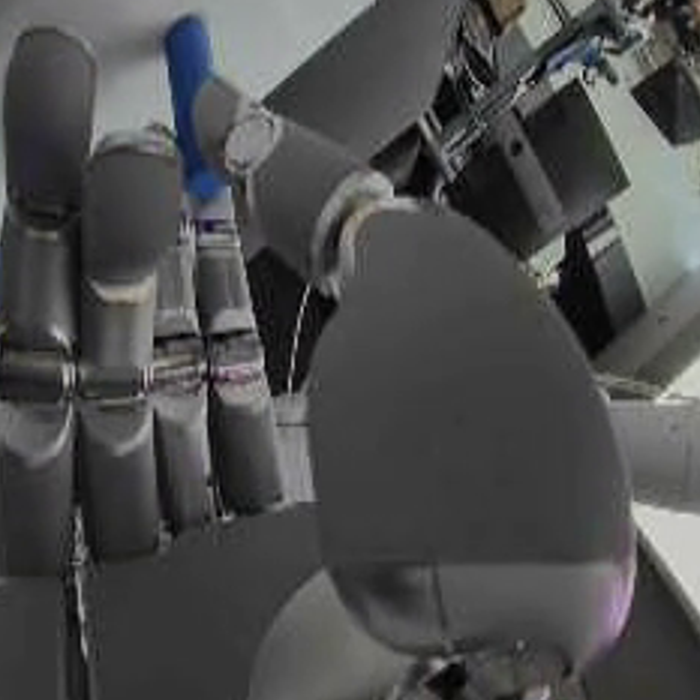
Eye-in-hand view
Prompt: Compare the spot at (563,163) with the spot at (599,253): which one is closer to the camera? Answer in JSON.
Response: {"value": "spot at (563,163)"}

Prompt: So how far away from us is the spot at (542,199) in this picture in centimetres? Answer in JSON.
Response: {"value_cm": 104.8}

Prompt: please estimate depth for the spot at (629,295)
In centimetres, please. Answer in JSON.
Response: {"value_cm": 306.6}

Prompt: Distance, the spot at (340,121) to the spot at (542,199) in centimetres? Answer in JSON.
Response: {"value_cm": 90.0}

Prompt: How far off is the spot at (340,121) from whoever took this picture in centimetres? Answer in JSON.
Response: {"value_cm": 35.6}

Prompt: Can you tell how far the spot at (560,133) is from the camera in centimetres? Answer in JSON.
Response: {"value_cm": 101.8}

